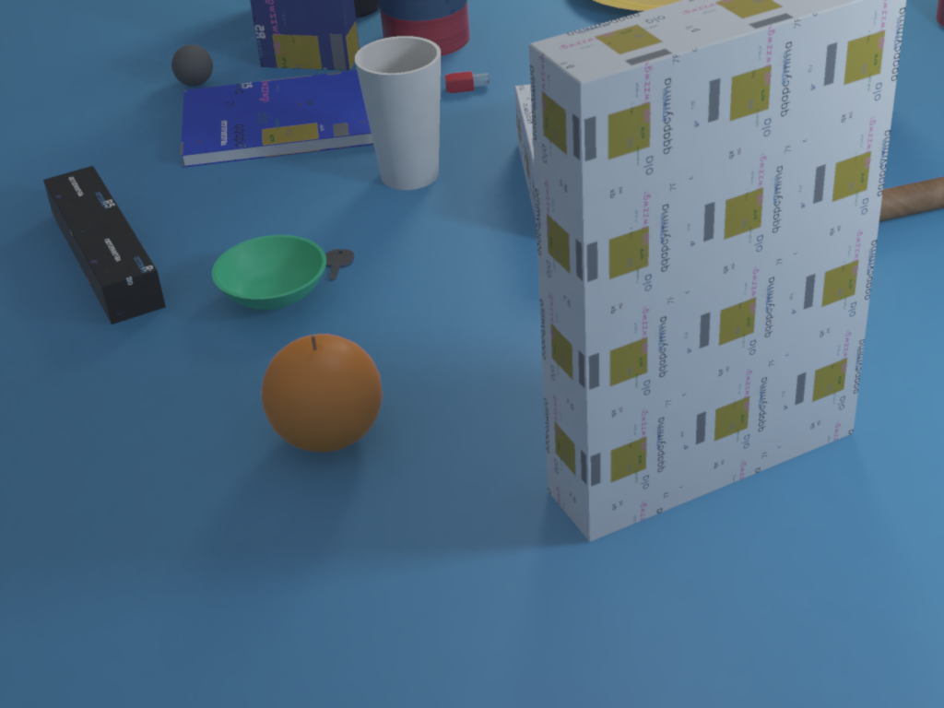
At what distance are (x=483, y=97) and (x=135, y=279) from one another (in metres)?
0.422

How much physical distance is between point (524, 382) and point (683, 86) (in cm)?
33.6

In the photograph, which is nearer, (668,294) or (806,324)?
(668,294)

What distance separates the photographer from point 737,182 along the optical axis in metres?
0.799

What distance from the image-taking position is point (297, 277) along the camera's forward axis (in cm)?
115.0

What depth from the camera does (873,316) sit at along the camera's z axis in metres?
1.069

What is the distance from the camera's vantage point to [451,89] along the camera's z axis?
1.387m

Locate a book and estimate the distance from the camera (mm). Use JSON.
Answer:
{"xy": [273, 119], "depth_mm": 1345}

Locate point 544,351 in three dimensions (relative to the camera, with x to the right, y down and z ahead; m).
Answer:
(0.043, -0.001, 0.871)

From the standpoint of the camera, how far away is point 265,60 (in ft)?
4.774

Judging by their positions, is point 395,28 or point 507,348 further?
point 395,28

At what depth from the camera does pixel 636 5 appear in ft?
4.893

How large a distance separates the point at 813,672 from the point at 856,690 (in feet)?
0.083

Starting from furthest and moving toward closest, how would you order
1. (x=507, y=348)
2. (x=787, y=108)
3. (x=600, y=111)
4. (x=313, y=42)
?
(x=313, y=42) > (x=507, y=348) > (x=787, y=108) > (x=600, y=111)

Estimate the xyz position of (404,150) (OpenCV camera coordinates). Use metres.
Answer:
(-0.057, -0.170, 1.227)

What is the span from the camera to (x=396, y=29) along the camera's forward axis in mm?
1445

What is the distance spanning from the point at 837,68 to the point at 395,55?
0.530 m

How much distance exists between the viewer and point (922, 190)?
3.797 ft

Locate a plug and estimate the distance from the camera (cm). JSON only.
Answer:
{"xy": [465, 81], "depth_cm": 138.3}
